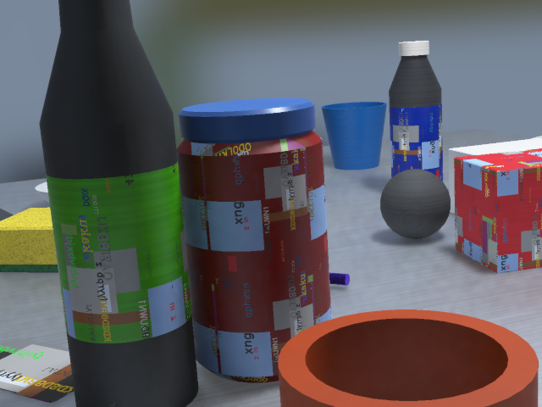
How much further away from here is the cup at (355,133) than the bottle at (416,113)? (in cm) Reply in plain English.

Depth-wise, the cup at (355,133) exceeds the bottle at (416,113) by 18.7 centimetres.

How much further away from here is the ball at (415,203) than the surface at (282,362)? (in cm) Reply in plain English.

Depth-wise, the ball at (415,203) exceeds the surface at (282,362) by 30.5 centimetres.

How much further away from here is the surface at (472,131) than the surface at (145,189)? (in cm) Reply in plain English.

Depth-wise, the surface at (472,131) exceeds the surface at (145,189) by 89.4 centimetres.

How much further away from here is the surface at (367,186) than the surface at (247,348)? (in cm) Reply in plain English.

Depth-wise, the surface at (367,186) exceeds the surface at (247,348) by 47.6 centimetres.

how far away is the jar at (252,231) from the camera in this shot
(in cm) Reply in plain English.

In this image, the depth of the jar at (252,231) is roughly 36.4 centimetres.

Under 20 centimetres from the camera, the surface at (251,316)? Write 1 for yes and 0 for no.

0

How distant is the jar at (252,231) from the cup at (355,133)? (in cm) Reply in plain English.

As the crow flies, the cup at (355,133) to the jar at (252,231) is 59.4 centimetres.

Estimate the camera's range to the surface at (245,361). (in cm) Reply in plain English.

The camera sees the surface at (245,361) at a depth of 37.9 centimetres.

